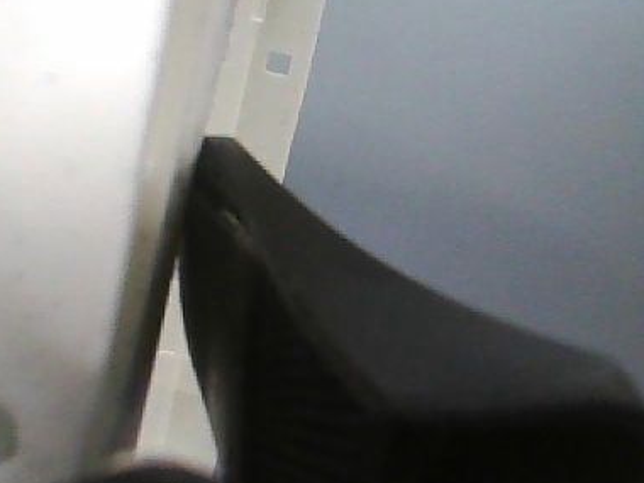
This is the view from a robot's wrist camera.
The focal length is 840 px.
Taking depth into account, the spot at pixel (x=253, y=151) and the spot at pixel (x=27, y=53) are 18.6 cm apart.
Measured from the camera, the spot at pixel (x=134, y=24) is 7.9 cm away.
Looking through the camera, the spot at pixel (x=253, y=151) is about 26.5 cm away.
